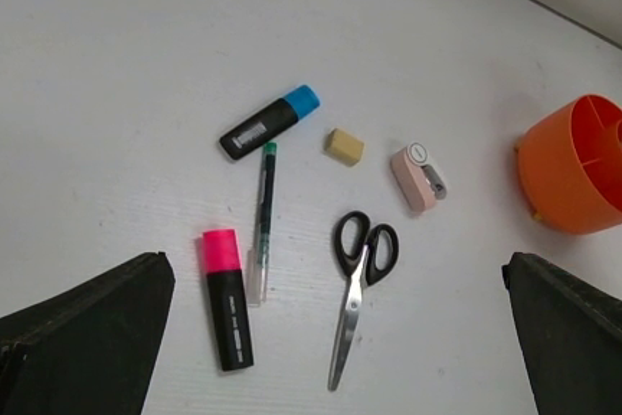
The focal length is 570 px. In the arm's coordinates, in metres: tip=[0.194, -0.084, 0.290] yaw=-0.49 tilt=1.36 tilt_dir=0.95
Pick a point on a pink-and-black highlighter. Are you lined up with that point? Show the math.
Pink-and-black highlighter: pixel (221, 267)
Going straight down, the gripper lands at: (134, 383)
Error right in the image ≈ 0.046 m
Error up in the image ≈ 0.084 m
Image right, in the arm's axes = (cos(yaw), sin(yaw)) = (cos(-0.49), sin(-0.49)) = (0.882, -0.471)
Image up, in the arm's axes = (-sin(yaw), cos(yaw)) = (0.471, 0.882)
Move = error right * image right + error up * image up = 0.046 * (0.882, -0.471) + 0.084 * (0.471, 0.882) = (0.080, 0.052) m
Goal = tip + move = (0.194, -0.084) + (0.080, 0.052) = (0.274, -0.032) m
Length of the move = sqrt(0.080^2 + 0.052^2) = 0.095 m
Lined up (within 0.02 m)? 0.095 >= 0.02, so no
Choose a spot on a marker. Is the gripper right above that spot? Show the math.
Marker: pixel (262, 241)
Going straight down, the gripper lands at: (134, 383)
Error right in the image ≈ 0.082 m
Error up in the image ≈ 0.114 m
Image right, in the arm's axes = (cos(yaw), sin(yaw)) = (cos(-0.49), sin(-0.49)) = (0.882, -0.471)
Image up, in the arm's axes = (-sin(yaw), cos(yaw)) = (0.471, 0.882)
Move = error right * image right + error up * image up = 0.082 * (0.882, -0.471) + 0.114 * (0.471, 0.882) = (0.126, 0.062) m
Goal = tip + move = (0.194, -0.084) + (0.126, 0.062) = (0.320, -0.022) m
Length of the move = sqrt(0.126^2 + 0.062^2) = 0.140 m
Lined up (within 0.02 m)? 0.140 >= 0.02, so no
